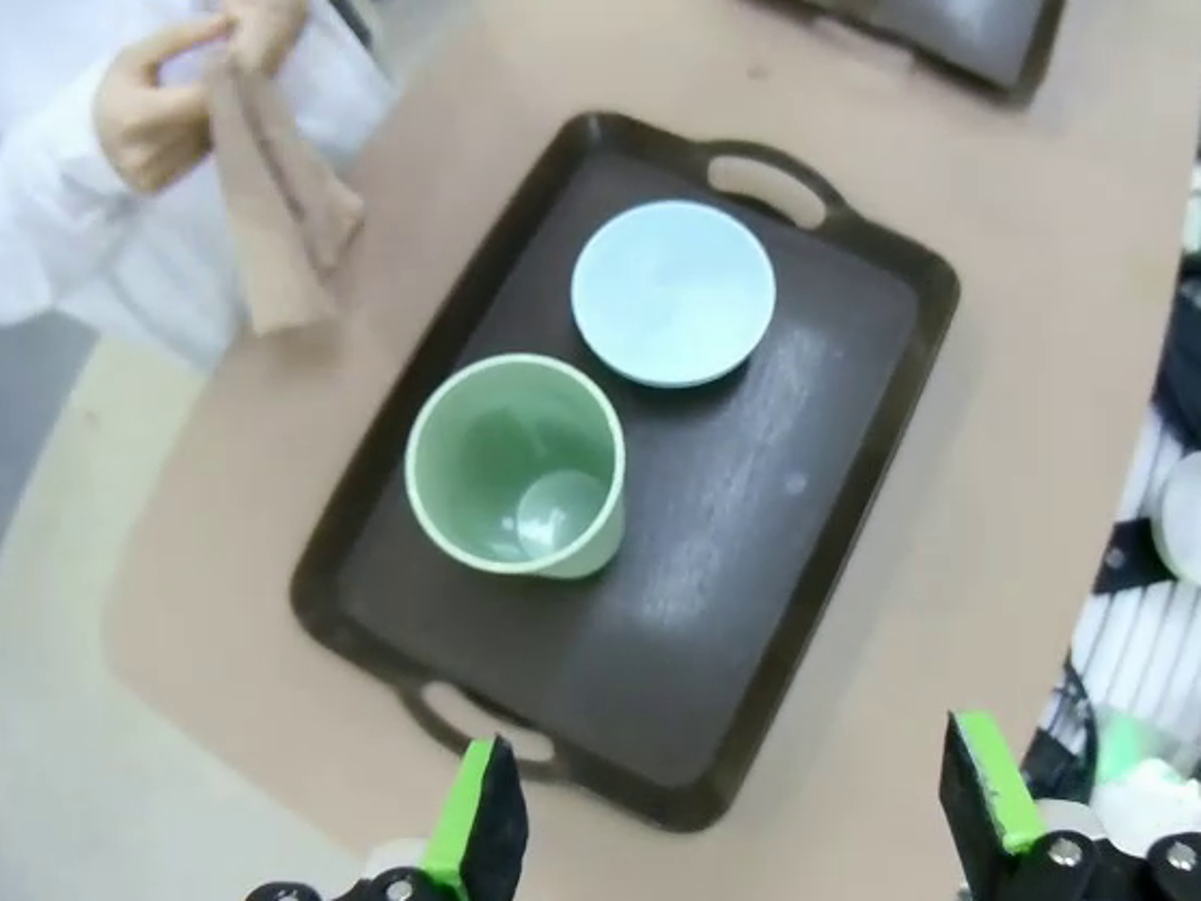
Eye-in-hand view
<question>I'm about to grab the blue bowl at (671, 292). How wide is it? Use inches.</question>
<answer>Something like 4.5 inches.</answer>
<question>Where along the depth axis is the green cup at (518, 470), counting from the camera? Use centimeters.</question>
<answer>It's about 42.4 centimeters away.</answer>
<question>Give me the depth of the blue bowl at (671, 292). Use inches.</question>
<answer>The blue bowl at (671, 292) sits about 17.0 inches away.</answer>
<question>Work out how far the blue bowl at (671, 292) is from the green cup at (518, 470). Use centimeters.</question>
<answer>approx 13.2 centimeters</answer>
